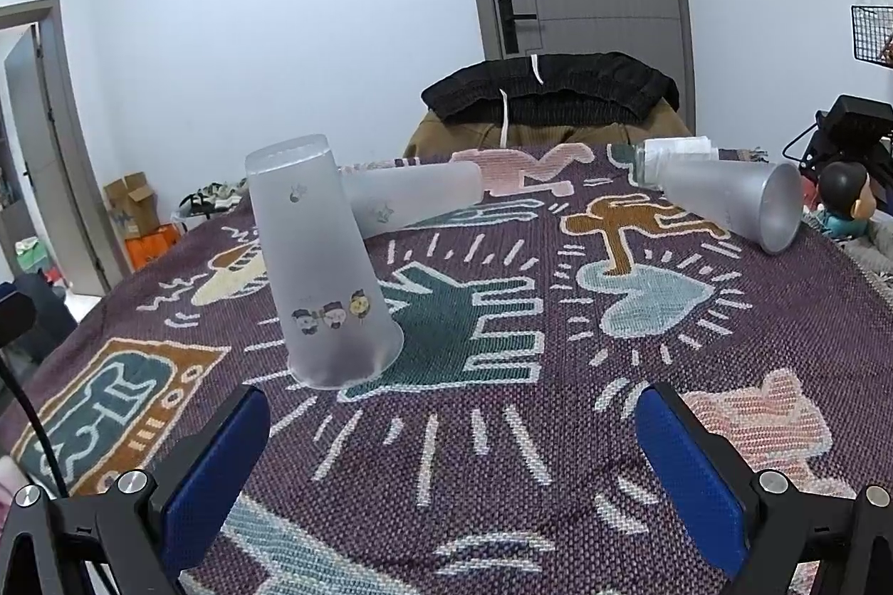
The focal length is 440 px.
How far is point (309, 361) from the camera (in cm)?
27.1
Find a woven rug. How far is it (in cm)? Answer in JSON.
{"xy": [473, 503], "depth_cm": 18.5}
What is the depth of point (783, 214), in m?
0.32
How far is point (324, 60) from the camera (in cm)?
177.1
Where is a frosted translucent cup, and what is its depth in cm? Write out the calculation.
Pixel: (387, 198)
Edges: (411, 166), (415, 223)
Apparent size = √((415 − 411)² + (223 − 166)²) = 57 px
Real size ≈ 6.6 cm
Depth = focal length × real size ÷ apparent size = 440 × 6.6 ÷ 57 = 50.9 cm
